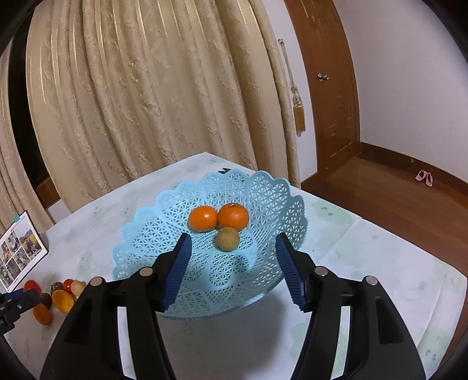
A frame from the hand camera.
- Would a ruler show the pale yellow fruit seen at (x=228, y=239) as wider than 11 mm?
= Yes
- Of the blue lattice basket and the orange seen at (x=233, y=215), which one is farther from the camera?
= orange
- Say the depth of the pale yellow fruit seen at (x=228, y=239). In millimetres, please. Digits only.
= 188
